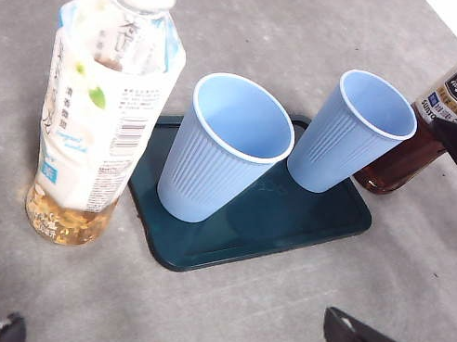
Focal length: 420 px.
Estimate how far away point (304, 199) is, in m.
0.47
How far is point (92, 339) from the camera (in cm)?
31.0
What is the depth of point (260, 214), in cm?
43.1
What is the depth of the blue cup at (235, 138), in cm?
35.7
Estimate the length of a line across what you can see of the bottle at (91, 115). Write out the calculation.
True size ≈ 6.7 cm
Opposite edges: (42, 107), (152, 127)
Apparent size = √((152 − 42)² + (127 − 107)²) = 112 px
